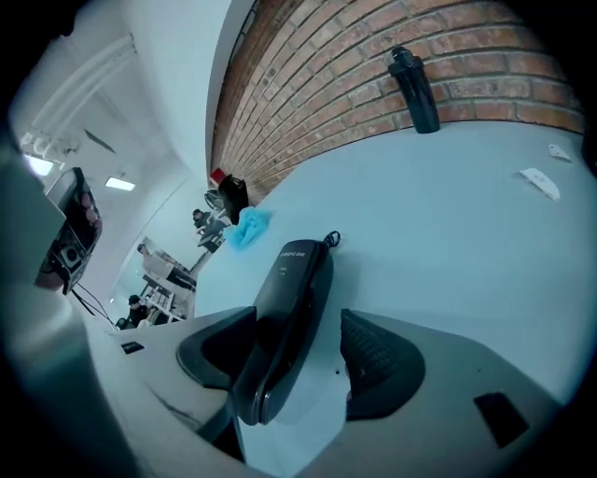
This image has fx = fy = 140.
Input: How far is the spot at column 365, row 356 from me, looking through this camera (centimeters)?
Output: 5.7 centimeters
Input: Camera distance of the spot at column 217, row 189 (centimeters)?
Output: 108.2 centimeters
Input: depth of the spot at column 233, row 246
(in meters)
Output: 0.387 meters
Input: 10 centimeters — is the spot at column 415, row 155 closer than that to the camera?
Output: no
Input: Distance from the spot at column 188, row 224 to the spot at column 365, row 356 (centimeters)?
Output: 491.0 centimeters
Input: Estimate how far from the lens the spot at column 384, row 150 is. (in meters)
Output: 0.289 meters
